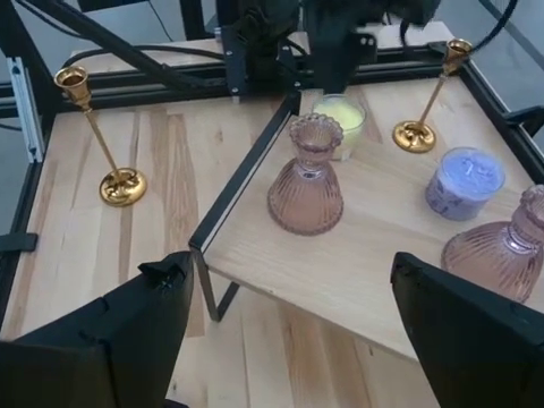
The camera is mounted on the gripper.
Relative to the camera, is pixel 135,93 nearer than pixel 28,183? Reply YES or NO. NO.
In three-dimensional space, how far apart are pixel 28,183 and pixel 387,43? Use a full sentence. distance from pixel 28,183 to pixel 387,43 is roughly 682 mm
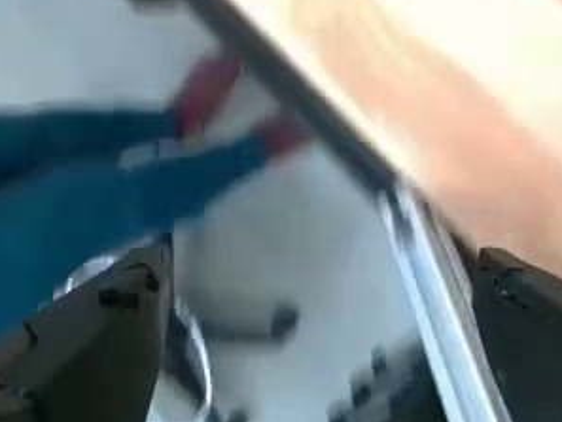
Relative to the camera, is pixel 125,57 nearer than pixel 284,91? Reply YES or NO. NO.
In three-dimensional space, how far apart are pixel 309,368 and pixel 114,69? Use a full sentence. distance from pixel 309,368 to pixel 114,69 is roughly 814 mm
